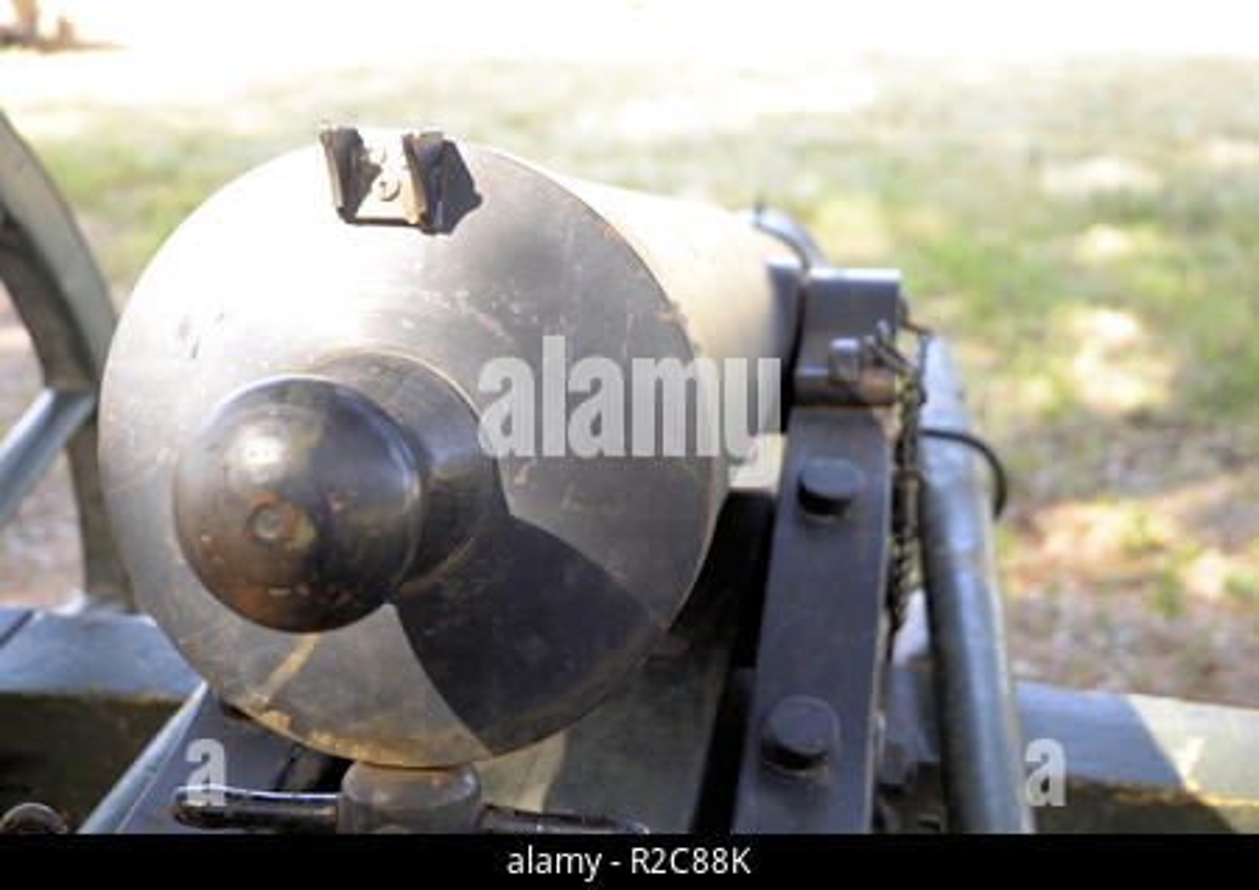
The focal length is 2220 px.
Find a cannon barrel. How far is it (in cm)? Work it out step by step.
Position in the image: (398, 421)
Edge pixels: (135, 583), (790, 264)
Size in the image = √((790 − 135)² + (583 − 264)²) = 729 px
Real size ≈ 30.8 cm
Distance from the camera = focal length × real size / size in the image = 2220 × 30.8 / 729 = 93.8 cm
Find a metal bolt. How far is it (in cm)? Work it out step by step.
Position in the image: (798, 731)
Edge pixels: (765, 754), (832, 712)
Size in the image = √((832 − 765)² + (754 − 712)²) = 79 px
Real size ≈ 4.0 cm
Distance from the camera = focal length × real size / size in the image = 2220 × 4.0 / 79 = 112.4 cm
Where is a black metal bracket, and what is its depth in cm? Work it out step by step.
Position in the image: (823, 577)
Edge pixels: (801, 829), (851, 275)
Size in the image = √((851 − 801)² + (829 − 275)²) = 556 px
Real size ≈ 29.9 cm
Distance from the camera = focal length × real size / size in the image = 2220 × 29.9 / 556 = 119.4 cm
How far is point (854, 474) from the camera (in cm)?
125.6
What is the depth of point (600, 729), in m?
1.163
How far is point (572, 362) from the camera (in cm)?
93.4
